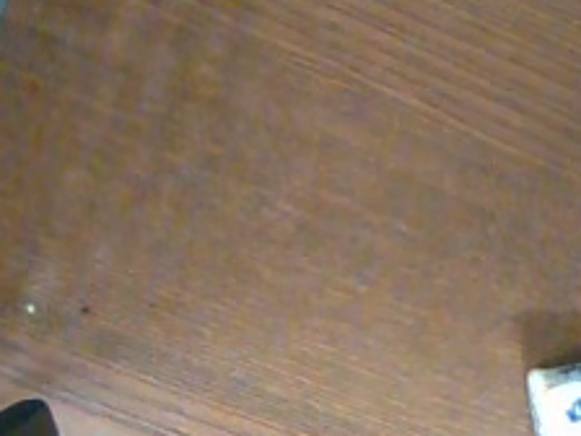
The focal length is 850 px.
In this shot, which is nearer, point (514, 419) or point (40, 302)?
point (514, 419)

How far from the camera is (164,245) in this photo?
0.371m

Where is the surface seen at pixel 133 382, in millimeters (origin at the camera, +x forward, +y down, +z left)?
(376, 67, 61)

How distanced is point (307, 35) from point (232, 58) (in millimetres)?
33

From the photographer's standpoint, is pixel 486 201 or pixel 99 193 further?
pixel 99 193

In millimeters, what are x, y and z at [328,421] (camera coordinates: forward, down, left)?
(361, 83, -17)

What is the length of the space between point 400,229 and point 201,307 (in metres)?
0.088

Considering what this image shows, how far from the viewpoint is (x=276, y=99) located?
358 mm

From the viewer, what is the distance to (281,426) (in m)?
0.365

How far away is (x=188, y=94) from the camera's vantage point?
366mm

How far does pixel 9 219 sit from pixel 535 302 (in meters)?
0.220

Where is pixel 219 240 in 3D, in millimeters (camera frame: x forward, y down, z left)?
(366, 8, 27)

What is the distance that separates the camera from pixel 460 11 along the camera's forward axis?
1.118 feet

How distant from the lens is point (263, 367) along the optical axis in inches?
14.37

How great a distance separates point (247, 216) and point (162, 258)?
0.128 feet

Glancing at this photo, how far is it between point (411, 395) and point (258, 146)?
0.397 feet

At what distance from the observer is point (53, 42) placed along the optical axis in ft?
1.234

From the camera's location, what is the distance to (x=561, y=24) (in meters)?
0.332

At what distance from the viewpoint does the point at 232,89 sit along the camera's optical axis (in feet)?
1.188

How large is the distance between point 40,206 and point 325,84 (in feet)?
0.420
